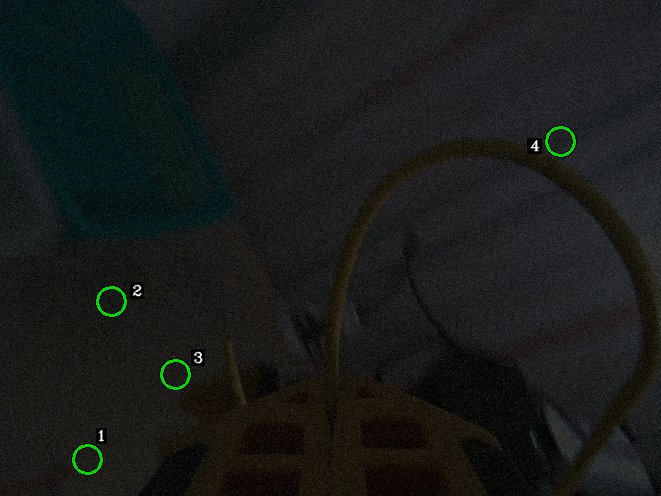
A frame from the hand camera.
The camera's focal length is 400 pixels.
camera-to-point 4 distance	25.5 in
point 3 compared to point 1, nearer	Point 1
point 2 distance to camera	18.4 in
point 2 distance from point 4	27.4 in
